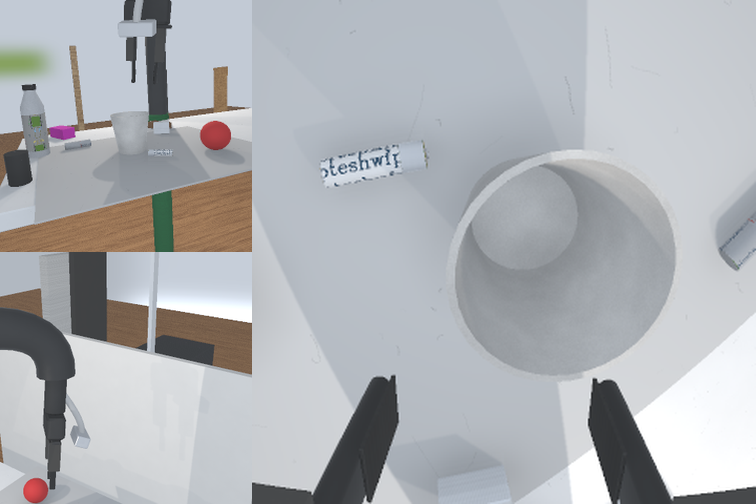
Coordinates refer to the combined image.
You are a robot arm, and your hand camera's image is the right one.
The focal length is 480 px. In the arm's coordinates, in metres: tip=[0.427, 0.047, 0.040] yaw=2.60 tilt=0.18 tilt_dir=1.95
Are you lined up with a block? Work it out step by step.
Block: at (475, 500)
Where the gripper would land: (462, 264)
Gap right in the picture ≈ 0.007 m
Gap up in the picture ≈ -0.169 m
Picture right, in the arm's axes = (cos(yaw), sin(yaw)) = (cos(2.60), sin(2.60)) = (-0.857, 0.516)
Picture up, in the arm's axes = (-sin(yaw), cos(yaw)) = (-0.516, -0.857)
Move = gap right × picture right + gap up × picture up = 0.007 × (-0.857, 0.516) + (-0.169) × (-0.516, -0.857) = (0.081, 0.148) m
Goal = tip + move = (0.427, 0.047) + (0.081, 0.148) = (0.508, 0.195) m
Length of the move = √(0.081² + 0.148²) = 0.169 m
Lined up (within 0.02 m)? 0.169 ≥ 0.02, so no
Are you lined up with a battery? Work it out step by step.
Battery: at (374, 164)
Where the gripper would land: (462, 264)
Gap right in the picture ≈ -0.037 m
Gap up in the picture ≈ 0.035 m
Picture right, in the arm's axes = (cos(yaw), sin(yaw)) = (cos(2.60), sin(2.60)) = (-0.857, 0.516)
Picture up, in the arm's axes = (-sin(yaw), cos(yaw)) = (-0.516, -0.857)
Move = gap right × picture right + gap up × picture up = -0.037 × (-0.857, 0.516) + 0.035 × (-0.516, -0.857) = (0.014, -0.049) m
Goal = tip + move = (0.427, 0.047) + (0.014, -0.049) = (0.441, -0.002) m
Length of the move = √(0.014² + (-0.049)²) = 0.051 m
Lined up (within 0.02 m)? 0.051 ≥ 0.02, so no
